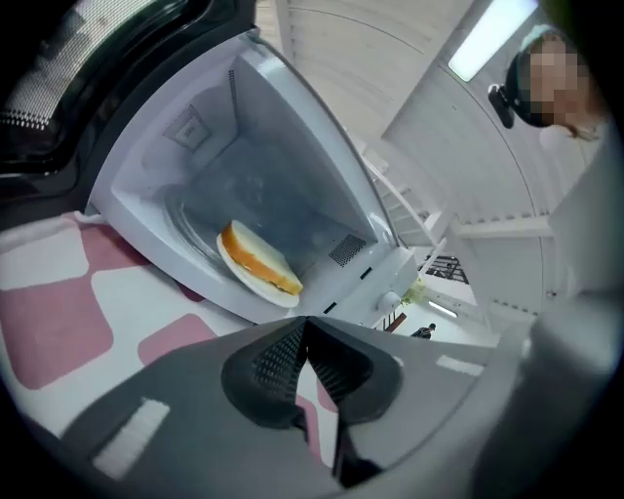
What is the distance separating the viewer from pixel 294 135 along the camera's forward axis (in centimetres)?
14.7

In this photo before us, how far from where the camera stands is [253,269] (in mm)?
173

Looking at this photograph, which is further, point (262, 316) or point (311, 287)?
point (311, 287)

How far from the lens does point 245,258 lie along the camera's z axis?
16.6 centimetres

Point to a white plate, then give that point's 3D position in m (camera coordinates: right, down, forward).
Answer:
(237, 267), at (-0.080, 0.024, 0.156)

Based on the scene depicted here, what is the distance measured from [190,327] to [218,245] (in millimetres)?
95

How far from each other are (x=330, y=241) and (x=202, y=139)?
0.32 metres

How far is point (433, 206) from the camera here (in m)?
1.76

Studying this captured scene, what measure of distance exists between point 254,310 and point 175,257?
0.11m

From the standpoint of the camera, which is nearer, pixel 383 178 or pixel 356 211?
pixel 356 211

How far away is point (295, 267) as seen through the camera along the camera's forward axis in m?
0.29

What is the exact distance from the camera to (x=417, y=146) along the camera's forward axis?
4.937 feet

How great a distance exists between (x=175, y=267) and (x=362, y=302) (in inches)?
9.68

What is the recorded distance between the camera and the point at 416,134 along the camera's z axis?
1376 millimetres

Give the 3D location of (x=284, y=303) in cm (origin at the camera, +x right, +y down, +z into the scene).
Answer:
(-3.0, 7.1, 17.5)

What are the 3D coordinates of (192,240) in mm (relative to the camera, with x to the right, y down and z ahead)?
(-133, -7, 144)

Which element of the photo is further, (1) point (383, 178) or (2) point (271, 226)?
(1) point (383, 178)

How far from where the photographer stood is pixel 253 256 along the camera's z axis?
0.17 m
